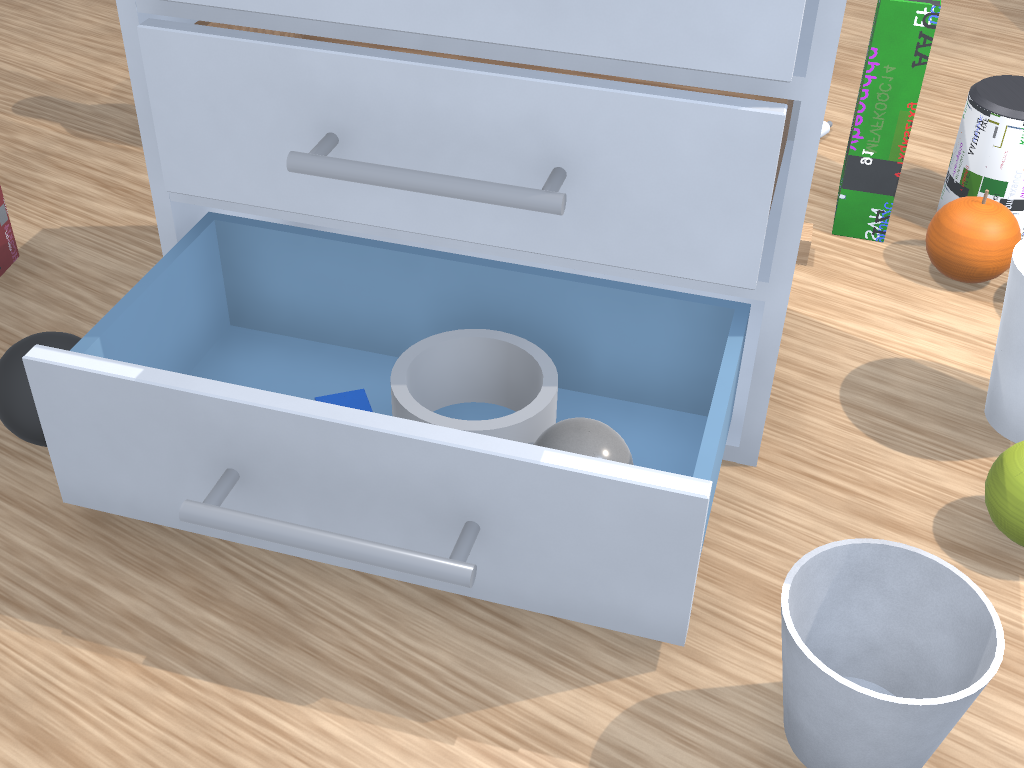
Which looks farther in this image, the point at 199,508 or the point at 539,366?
the point at 539,366

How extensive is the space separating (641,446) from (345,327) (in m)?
0.20

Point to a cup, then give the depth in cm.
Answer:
[883, 647], 55.9 cm

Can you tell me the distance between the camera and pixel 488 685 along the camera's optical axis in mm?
569

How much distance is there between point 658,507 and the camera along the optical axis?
524 millimetres

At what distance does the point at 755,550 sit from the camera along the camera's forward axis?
64.4 cm

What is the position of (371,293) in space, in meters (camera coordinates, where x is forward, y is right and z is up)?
(0.727, -0.086, 0.055)

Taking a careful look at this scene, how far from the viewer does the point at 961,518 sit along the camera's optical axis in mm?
667

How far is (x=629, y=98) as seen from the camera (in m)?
0.57

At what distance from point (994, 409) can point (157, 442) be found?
19.20 inches

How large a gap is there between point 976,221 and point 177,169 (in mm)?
532

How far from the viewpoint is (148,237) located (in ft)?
2.92

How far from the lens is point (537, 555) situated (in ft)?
1.85

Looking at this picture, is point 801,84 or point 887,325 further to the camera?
point 887,325

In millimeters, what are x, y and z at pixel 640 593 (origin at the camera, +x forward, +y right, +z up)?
(559, 60, -98)

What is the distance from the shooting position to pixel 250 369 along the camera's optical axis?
2.421ft

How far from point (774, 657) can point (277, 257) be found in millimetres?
375

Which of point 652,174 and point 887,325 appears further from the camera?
point 887,325
